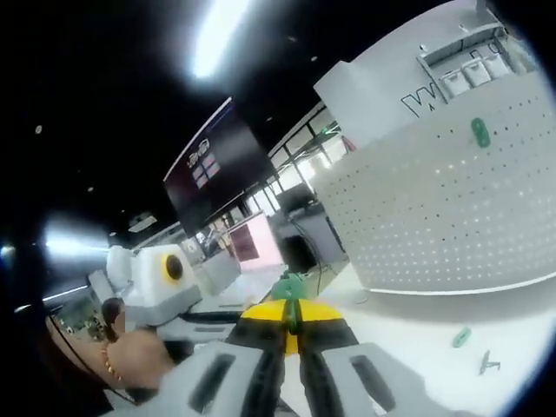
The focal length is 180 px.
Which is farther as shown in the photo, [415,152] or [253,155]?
[253,155]

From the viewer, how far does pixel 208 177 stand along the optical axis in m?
0.678

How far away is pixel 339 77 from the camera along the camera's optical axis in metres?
2.263

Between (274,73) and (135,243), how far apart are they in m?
6.388

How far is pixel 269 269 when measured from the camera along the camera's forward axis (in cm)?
74.6

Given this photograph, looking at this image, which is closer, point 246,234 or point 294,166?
point 246,234

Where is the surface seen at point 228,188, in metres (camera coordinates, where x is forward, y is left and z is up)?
(0.649, 0.224, 0.093)

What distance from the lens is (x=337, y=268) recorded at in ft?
8.727

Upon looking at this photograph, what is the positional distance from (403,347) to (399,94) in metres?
2.876

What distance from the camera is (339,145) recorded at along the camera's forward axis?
12.110 feet

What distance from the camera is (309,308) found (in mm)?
91

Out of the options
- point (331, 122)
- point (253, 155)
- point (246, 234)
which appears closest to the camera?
point (253, 155)

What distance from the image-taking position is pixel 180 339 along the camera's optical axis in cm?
9.3

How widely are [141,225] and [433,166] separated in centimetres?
633.1

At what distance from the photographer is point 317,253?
2.769 metres

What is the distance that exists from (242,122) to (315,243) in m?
2.401

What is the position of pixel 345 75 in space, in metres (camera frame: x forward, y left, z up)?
(2.185, -0.870, 2.164)
